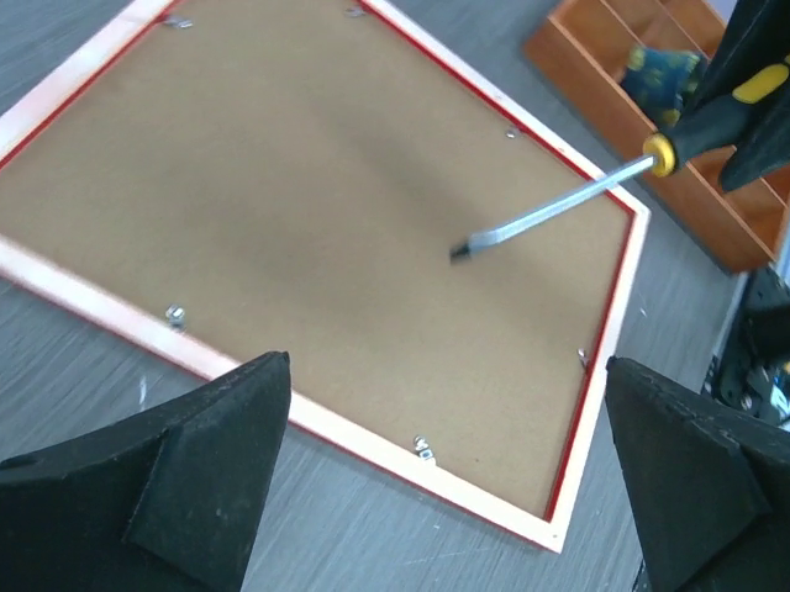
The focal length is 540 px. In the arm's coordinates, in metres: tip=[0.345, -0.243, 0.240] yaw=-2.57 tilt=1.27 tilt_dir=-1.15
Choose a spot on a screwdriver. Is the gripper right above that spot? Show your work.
Screwdriver: at (711, 128)
Going straight down, the gripper lands at: (299, 437)
Error right in the picture ≈ 0.117 m
Error up in the picture ≈ 0.110 m
Picture right, in the arm's axes = (cos(yaw), sin(yaw)) = (cos(-2.57), sin(-2.57)) = (-0.841, -0.541)
Picture up, in the arm's axes = (-sin(yaw), cos(yaw)) = (0.541, -0.841)
Move = error right × picture right + error up × picture up = 0.117 × (-0.841, -0.541) + 0.110 × (0.541, -0.841) = (-0.039, -0.156) m
New position = tip + move = (0.345, -0.243) + (-0.039, -0.156) = (0.306, -0.399) m
Distance to move = √((-0.039)² + (-0.156)²) = 0.161 m
Lined up (within 0.02 m)? 0.161 ≥ 0.02, so no
